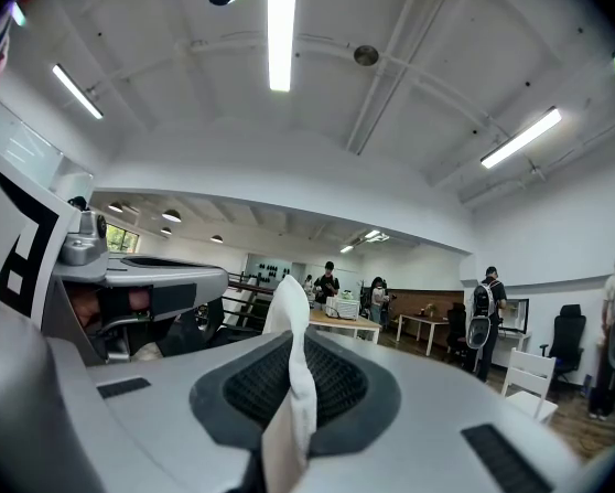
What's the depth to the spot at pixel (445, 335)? Approx. 2.97 m
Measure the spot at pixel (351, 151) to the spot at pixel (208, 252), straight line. Approx. 5.35 m
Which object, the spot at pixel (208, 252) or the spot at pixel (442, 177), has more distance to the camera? The spot at pixel (208, 252)
